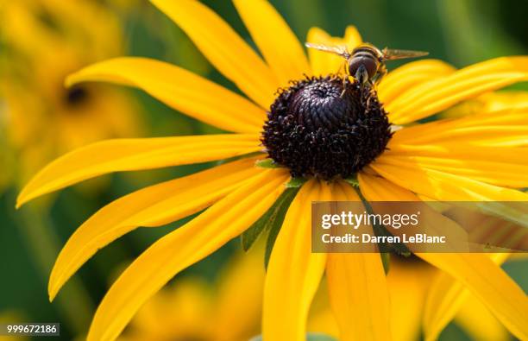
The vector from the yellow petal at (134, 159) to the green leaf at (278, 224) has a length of 2.0cm.
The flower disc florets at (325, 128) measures 1.6cm across.
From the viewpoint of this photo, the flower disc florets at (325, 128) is 16.8cm away.
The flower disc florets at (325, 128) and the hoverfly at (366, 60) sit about 1.0cm from each other.
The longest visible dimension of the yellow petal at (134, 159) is 2.9cm.
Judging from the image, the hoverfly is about 1.5cm long.
